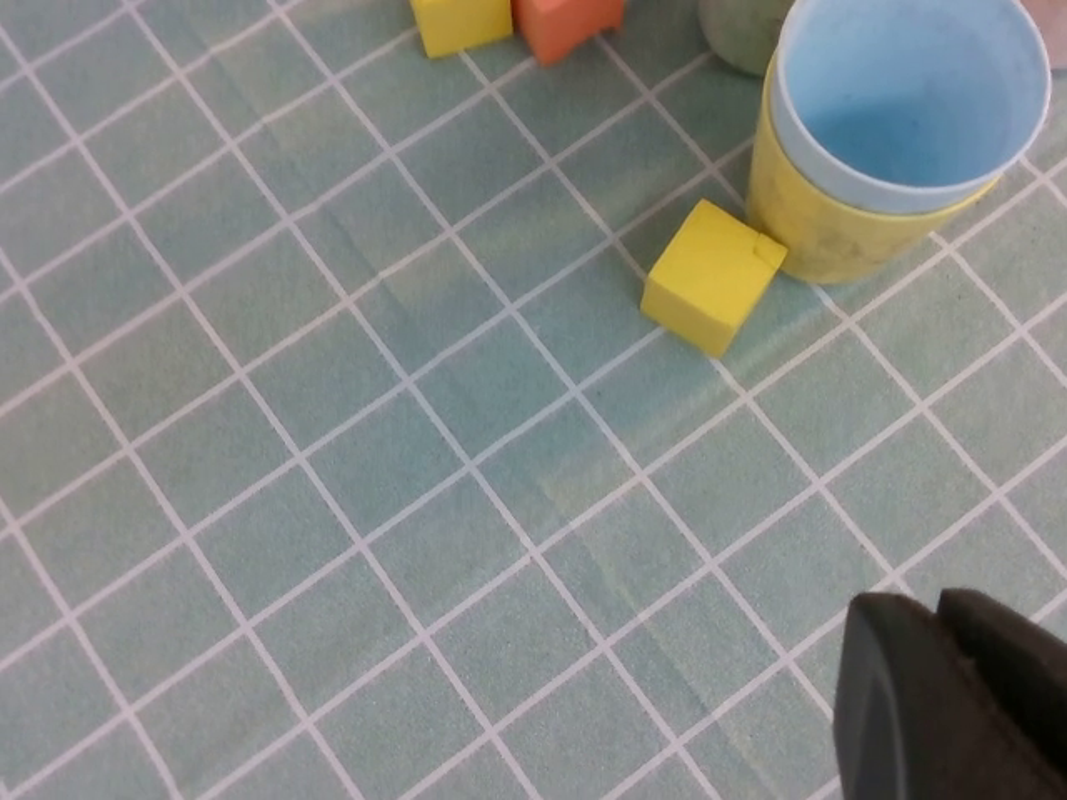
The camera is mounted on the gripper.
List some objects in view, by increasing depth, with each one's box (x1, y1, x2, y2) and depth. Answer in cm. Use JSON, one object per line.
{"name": "yellow cup", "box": [747, 63, 997, 283], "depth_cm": 32.3}
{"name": "yellow cube", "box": [640, 200, 787, 358], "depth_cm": 34.1}
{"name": "blue cup", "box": [769, 0, 1052, 215], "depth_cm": 35.0}

